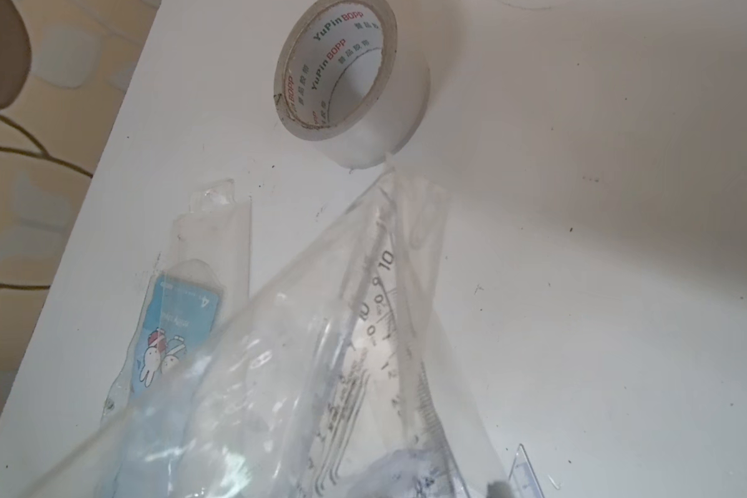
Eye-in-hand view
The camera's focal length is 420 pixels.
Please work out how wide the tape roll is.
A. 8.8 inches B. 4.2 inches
B
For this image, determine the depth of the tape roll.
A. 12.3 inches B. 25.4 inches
A
